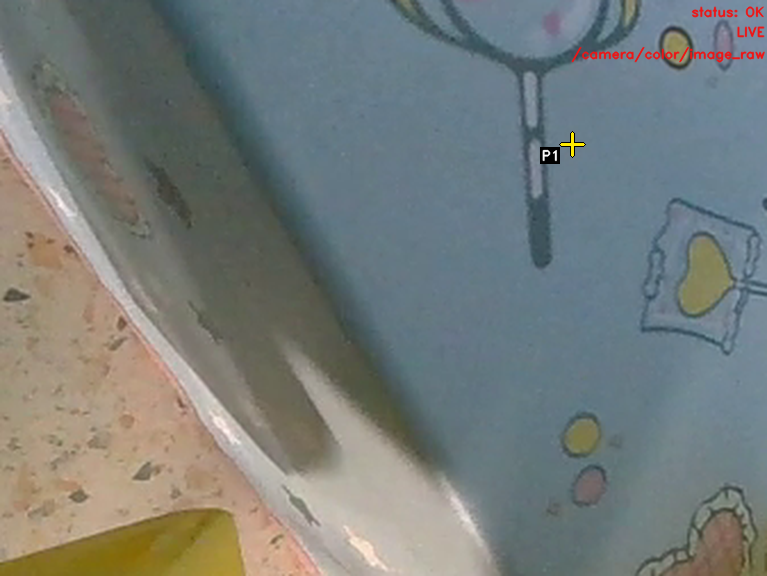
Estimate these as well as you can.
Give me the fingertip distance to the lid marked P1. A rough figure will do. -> 51 mm
